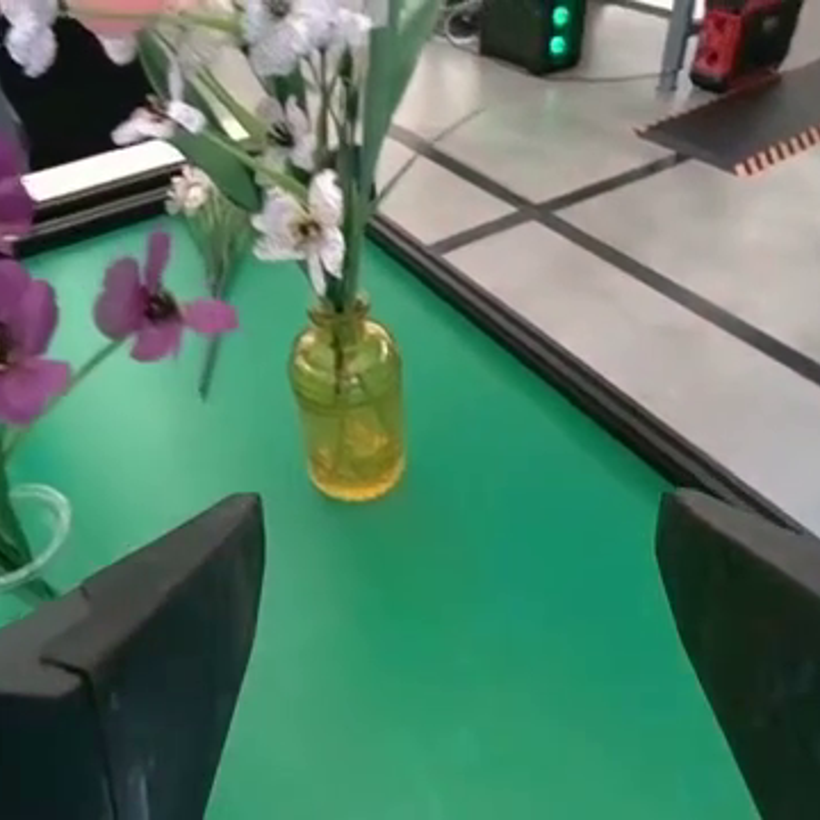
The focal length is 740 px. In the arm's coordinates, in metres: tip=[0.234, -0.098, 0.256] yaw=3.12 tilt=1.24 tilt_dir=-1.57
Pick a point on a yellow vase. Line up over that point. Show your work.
Yellow vase: pixel (347, 411)
Going straight down, the gripper lands: below the image
Gap right in the image: about -0.042 m
Gap up in the image: about 0.244 m
Image right, in the arm's axes = (cos(yaw), sin(yaw)) = (cos(3.12), sin(3.12)) = (-1.000, 0.022)
Image up, in the arm's axes = (-sin(yaw), cos(yaw)) = (-0.022, -1.000)
Move = gap right * image right + gap up * image up = -0.042 * (-1.000, 0.022) + 0.244 * (-0.022, -1.000) = (0.037, -0.245) m
New position = tip + move = (0.234, -0.098) + (0.037, -0.245) = (0.271, -0.343) m
Distance to move = sqrt(0.037^2 + (-0.245)^2) = 0.248 m
Lined up before the move (within 0.02 m)? 0.248 >= 0.02, so no
